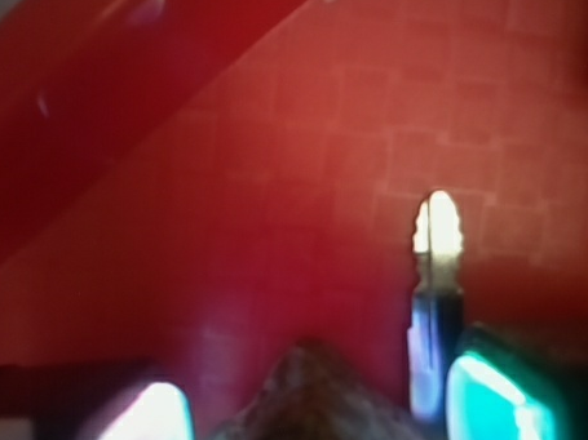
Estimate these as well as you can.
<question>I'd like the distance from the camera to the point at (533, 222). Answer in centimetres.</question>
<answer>6.0 centimetres from the camera.</answer>
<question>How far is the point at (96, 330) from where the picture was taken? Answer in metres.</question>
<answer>The camera is 0.063 metres from the point at (96, 330).</answer>
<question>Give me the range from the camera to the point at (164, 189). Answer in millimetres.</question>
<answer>I'd estimate 62 millimetres.</answer>
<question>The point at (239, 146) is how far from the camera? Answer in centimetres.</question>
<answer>Maybe 6.1 centimetres.</answer>
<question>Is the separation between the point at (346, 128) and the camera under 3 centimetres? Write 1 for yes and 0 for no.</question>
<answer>0</answer>
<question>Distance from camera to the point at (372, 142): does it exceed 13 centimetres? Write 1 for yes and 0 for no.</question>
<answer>0</answer>
